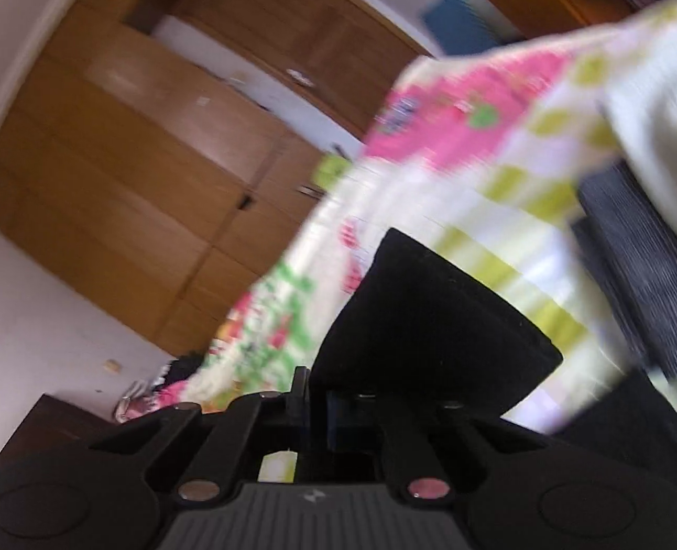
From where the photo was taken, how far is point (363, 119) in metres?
2.670

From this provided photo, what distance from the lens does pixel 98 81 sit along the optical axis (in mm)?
1831

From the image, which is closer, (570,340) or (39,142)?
(570,340)

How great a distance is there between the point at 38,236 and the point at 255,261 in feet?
5.073

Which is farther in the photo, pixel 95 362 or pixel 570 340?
pixel 95 362

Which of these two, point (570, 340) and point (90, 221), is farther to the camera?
point (90, 221)

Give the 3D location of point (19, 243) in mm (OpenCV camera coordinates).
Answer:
(-2199, -237, 2041)

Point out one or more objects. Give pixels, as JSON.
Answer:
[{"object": "black pants", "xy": [429, 319]}, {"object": "folded dark grey garment", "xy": [654, 277]}]

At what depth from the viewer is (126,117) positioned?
1.940 meters

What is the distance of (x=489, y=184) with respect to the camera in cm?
48.4

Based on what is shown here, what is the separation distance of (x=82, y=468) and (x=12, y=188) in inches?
114.56

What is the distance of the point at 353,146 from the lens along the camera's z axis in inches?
107.20

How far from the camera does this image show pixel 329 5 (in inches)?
93.34

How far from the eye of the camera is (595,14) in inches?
31.83

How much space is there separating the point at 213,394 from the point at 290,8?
8.635ft

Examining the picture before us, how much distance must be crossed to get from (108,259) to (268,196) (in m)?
1.117

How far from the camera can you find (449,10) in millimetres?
1889

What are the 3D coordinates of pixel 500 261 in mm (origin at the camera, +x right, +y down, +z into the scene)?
(164, -15, 371)
